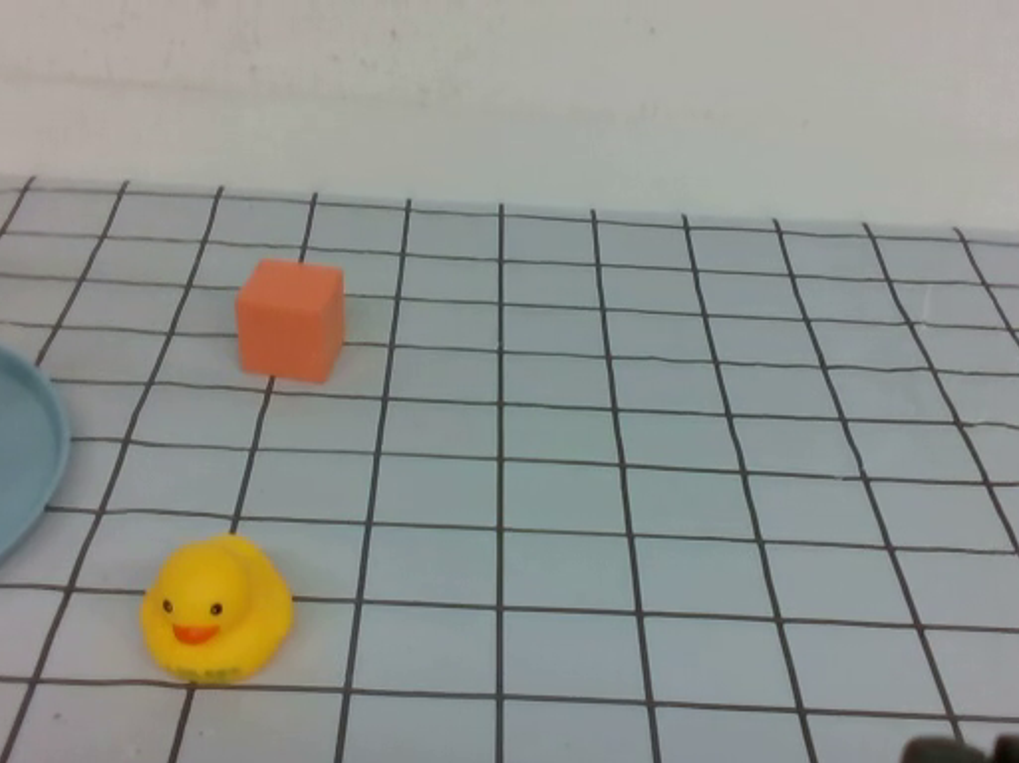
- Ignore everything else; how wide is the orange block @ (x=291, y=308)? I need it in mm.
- 45mm
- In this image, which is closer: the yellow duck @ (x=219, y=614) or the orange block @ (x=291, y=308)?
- the yellow duck
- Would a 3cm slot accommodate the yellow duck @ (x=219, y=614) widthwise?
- no
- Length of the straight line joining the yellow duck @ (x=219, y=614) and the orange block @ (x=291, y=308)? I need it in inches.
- 7in
